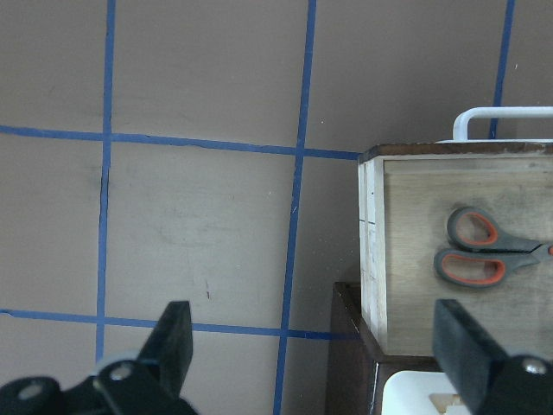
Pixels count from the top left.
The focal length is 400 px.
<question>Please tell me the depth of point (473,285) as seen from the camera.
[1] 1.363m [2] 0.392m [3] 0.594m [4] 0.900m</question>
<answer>[2] 0.392m</answer>
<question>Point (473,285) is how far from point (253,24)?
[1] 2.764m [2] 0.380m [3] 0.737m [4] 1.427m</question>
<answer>[2] 0.380m</answer>
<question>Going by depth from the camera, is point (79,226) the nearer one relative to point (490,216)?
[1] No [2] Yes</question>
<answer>[1] No</answer>
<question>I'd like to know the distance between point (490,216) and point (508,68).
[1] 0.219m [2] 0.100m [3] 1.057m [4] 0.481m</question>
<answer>[1] 0.219m</answer>
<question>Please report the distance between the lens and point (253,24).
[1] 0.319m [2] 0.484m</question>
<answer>[2] 0.484m</answer>
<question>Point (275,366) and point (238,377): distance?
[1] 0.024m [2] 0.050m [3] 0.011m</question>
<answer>[2] 0.050m</answer>
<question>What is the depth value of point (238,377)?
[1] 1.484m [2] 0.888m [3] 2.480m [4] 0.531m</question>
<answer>[4] 0.531m</answer>
